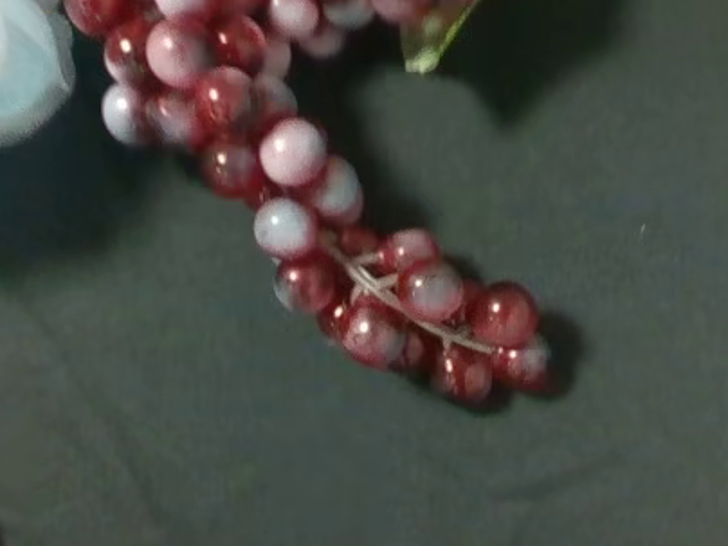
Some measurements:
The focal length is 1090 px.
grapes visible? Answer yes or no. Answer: Yes
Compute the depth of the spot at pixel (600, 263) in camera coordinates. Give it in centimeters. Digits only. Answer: 34.9
